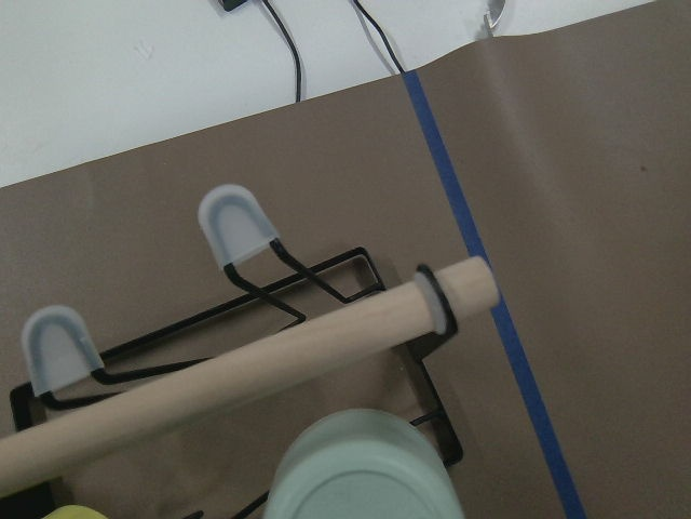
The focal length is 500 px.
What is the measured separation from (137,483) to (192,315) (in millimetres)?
102

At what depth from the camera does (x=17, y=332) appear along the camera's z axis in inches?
12.63

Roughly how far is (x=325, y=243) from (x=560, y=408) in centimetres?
17.0

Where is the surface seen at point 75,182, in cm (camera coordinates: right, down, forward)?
(-18.7, -5.5, 34.6)

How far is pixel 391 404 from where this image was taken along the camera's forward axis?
11.58 inches

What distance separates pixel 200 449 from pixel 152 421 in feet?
0.618

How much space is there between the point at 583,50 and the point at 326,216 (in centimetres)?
21.2

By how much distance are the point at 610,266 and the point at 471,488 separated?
156 mm

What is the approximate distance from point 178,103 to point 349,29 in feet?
0.586

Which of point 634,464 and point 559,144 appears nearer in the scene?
point 634,464

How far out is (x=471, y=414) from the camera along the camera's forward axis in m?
0.290

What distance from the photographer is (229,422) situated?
0.298 metres

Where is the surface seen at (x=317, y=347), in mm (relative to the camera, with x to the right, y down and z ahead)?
(-7, 22, 126)

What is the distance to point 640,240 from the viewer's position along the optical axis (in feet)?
1.014

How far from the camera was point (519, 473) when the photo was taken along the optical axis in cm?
28.0

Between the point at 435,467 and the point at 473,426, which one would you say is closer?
the point at 435,467

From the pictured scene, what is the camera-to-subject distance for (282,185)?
335 millimetres

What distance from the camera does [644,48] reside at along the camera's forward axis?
13.47 inches

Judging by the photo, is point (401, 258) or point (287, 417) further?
point (401, 258)

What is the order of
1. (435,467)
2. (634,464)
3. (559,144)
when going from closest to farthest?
(435,467) < (634,464) < (559,144)

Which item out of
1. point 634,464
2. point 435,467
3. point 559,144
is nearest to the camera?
point 435,467

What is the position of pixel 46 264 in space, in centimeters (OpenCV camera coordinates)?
(-19.8, 0.2, 33.2)

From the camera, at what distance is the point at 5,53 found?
50.4 cm
